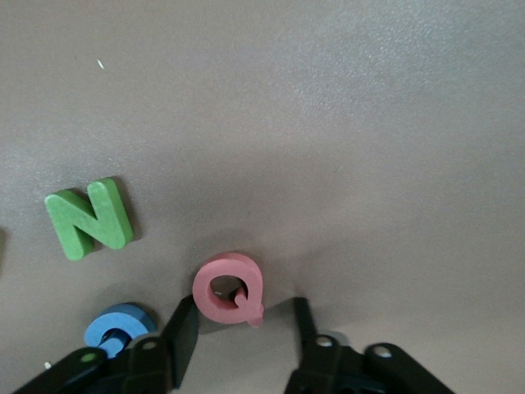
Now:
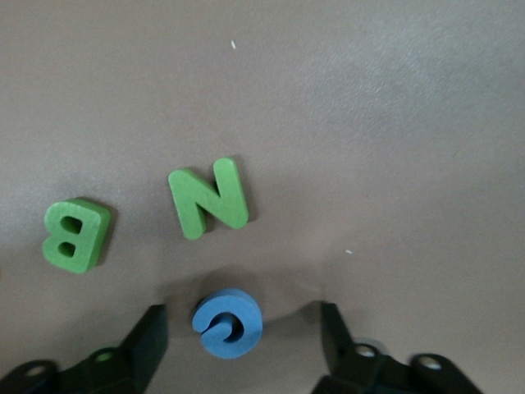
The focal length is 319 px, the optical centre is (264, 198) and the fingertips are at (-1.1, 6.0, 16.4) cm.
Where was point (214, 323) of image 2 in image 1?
[106, 338]
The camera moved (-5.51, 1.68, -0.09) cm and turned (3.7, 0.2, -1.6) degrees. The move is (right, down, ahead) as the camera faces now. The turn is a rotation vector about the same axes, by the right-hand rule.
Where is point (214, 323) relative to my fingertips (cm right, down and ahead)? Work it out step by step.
In image 1: (106, 338)
Lens distortion: small
With the camera's turn undone = (106, 338) rotated by (-3.7, -0.2, 1.6) degrees = (95, 359)
Disparity in x = 95 - 214 = -119 px
Pixels from centre = 95 - 264 = -169 px
Depth = (focal length * move right - pixels from centre * move ahead) / disparity = (319 * (-5.51) - (-169) * (-0.09)) / (-119) = (-1757.69 - 15.21) / (-119) = -1772.9 / (-119) = 14.9 cm
Right of the camera = (x - centre x) * depth / focal length = (214 - 264) * 14.9 / 319 = -2.3 cm
Down from the camera = (y - centre y) * depth / focal length = (323 - 198) * 14.9 / 319 = 5.8 cm
From the fingertips = (right, down, depth) - fingertips = (-2.3, 5.8, 14.9) - (-1.1, 6.0, 16.4) = (-1.2, -0.2, -1.5) cm
Between the fingers? yes
